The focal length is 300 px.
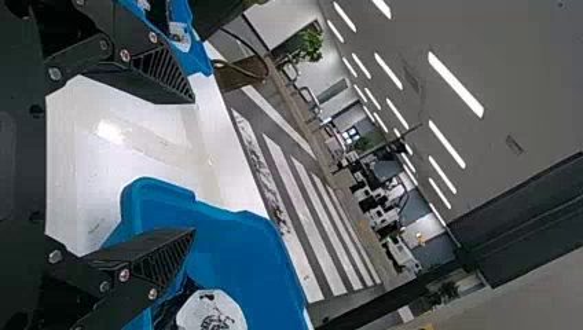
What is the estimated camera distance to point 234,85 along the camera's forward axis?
2.047 meters

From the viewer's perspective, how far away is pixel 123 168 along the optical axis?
0.334 metres

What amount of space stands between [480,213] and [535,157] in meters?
2.856

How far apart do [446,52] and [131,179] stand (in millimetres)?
4629

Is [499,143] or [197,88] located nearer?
[197,88]

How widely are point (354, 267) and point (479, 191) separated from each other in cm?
352.9

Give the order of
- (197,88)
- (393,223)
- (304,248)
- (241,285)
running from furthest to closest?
1. (393,223)
2. (304,248)
3. (197,88)
4. (241,285)

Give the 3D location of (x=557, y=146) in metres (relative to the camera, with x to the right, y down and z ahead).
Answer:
(2.679, -0.177, 3.033)

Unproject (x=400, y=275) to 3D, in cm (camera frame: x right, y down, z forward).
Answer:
(248.7, 266.8, 706.7)

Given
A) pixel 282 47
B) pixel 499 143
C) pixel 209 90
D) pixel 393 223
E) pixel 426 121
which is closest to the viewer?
pixel 209 90

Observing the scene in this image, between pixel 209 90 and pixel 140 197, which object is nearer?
pixel 140 197

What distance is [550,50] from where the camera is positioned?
7.950ft

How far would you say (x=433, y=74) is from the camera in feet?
16.039

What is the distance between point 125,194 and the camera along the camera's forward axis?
220mm

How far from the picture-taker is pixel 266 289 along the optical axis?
37.7 centimetres

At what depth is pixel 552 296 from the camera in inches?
68.33

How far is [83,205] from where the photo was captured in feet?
0.869

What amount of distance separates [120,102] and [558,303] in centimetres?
236.8

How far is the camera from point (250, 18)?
27.365 ft

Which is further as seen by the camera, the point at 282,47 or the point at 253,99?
the point at 282,47

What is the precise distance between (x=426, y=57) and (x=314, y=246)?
3541mm

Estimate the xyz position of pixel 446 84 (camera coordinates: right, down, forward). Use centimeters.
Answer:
(235.2, -124.2, 465.6)

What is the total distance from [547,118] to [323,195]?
3.364m
